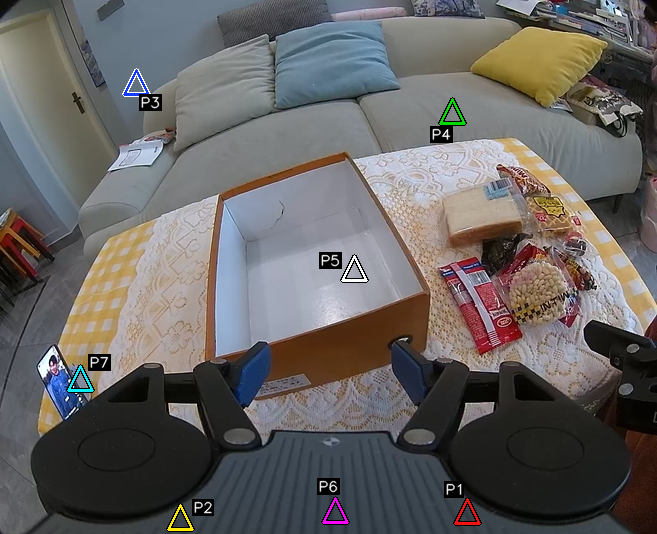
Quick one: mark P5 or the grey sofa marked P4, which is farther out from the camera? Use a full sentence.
Comparing how far the grey sofa marked P4 and mark P5 are from the camera, the farther is the grey sofa marked P4.
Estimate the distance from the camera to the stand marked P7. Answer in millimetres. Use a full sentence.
The estimated depth of the stand marked P7 from the camera is 398 mm.
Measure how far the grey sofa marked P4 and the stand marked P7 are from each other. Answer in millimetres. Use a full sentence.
The distance of the grey sofa marked P4 from the stand marked P7 is about 1077 mm.
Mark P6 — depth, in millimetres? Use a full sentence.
The distance between the camera and mark P6 comes out to 41 mm.
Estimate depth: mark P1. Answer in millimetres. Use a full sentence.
The camera sees mark P1 at a depth of 37 mm.
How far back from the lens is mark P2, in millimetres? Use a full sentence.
In this image, the depth of mark P2 is roughly 35 mm.
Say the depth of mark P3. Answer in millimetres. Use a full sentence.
The camera sees mark P3 at a depth of 1147 mm.
